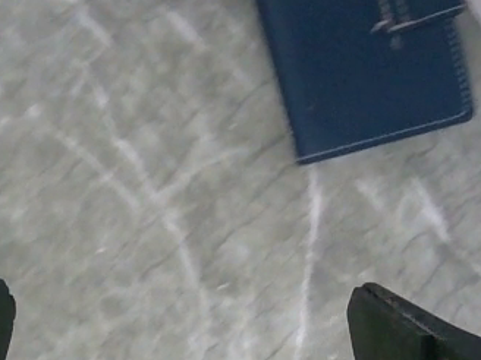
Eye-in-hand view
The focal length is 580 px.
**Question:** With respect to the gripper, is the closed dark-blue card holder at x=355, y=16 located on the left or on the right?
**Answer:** Confirmed: right.

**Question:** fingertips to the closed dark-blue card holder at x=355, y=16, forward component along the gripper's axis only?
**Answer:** Looks like 12.9 cm.

